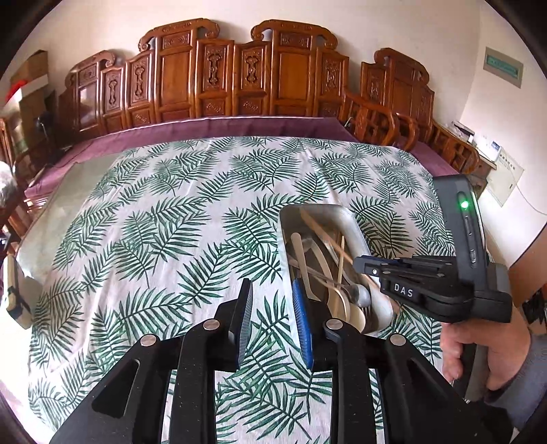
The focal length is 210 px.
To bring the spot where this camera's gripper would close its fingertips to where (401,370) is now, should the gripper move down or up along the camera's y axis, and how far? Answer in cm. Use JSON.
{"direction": "down", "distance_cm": 1.7}

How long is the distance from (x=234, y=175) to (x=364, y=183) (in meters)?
0.319

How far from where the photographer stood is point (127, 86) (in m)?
0.838

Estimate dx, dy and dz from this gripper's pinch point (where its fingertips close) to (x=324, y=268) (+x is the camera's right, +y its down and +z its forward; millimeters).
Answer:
(72, 15, 154)

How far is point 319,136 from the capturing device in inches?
36.58

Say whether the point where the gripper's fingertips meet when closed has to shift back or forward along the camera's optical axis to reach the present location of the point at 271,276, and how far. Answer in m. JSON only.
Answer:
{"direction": "forward", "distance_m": 0.168}

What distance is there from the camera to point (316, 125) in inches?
40.56

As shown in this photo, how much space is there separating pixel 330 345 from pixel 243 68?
4.331 ft

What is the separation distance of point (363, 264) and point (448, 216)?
0.122 m

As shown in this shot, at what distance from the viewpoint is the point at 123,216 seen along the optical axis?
1.156ft

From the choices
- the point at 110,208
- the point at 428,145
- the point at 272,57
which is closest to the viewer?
the point at 110,208

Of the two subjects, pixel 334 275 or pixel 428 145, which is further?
pixel 428 145

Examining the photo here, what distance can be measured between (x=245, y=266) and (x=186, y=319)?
11.5 cm

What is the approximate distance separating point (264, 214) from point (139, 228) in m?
0.235

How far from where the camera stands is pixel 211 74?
0.923 meters

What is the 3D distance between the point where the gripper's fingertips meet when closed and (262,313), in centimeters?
14.8

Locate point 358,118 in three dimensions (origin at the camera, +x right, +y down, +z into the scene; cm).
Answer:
(46.0, -62.2, 95.3)

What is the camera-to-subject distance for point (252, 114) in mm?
1108

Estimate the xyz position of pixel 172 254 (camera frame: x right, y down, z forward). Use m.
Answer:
(-0.160, 0.036, 0.306)

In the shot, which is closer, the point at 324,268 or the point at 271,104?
the point at 324,268

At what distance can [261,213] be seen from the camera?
383 millimetres

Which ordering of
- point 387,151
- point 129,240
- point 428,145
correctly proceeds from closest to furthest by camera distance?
1. point 129,240
2. point 387,151
3. point 428,145

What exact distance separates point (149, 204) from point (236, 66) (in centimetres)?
104.4

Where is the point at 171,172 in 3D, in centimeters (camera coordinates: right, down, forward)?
(-24.8, -14.7, 45.8)

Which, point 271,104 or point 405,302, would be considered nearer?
point 405,302

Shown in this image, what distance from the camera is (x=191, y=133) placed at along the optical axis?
0.887 meters

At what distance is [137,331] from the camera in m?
0.217
